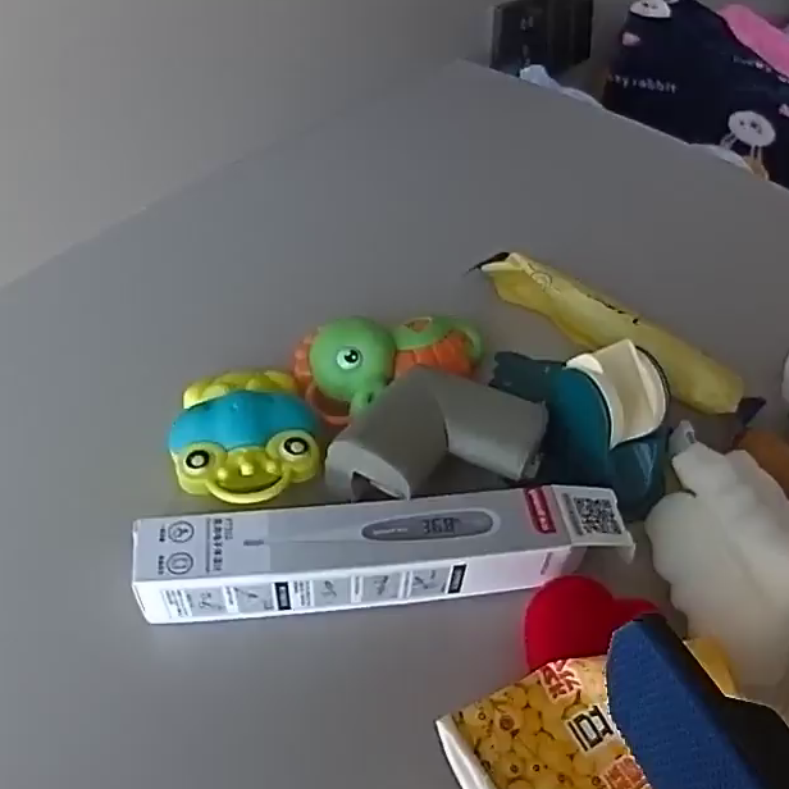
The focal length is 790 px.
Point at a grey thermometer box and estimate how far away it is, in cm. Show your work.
Position in the image: (259, 564)
Endpoints: (378, 502), (386, 605)
Size in the image = √((386 - 378)² + (605 - 502)²) = 103 px
True size ≈ 3.4 cm
Depth = focal length × true size / size in the image = 790 × 3.4 / 103 = 26.1 cm
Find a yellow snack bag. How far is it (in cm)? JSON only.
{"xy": [537, 755], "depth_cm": 19.7}
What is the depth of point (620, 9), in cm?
72.9
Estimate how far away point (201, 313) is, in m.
0.373
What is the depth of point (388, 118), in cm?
50.7
